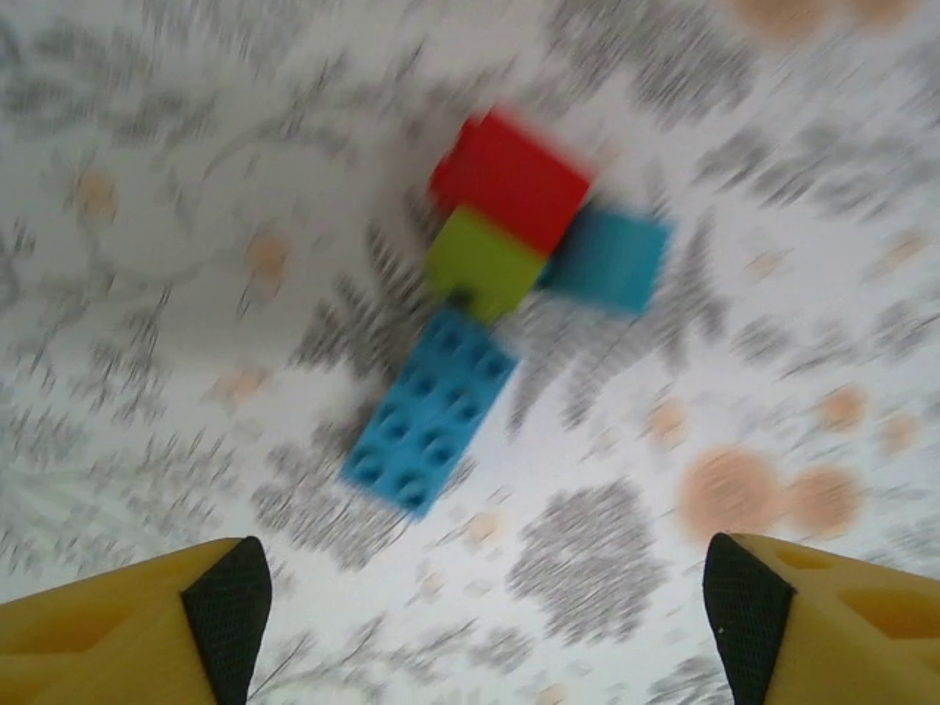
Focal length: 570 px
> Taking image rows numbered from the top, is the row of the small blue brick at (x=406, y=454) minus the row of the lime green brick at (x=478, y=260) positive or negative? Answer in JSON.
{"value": "positive"}
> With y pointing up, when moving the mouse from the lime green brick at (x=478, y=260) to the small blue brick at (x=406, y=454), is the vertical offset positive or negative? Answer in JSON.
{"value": "negative"}
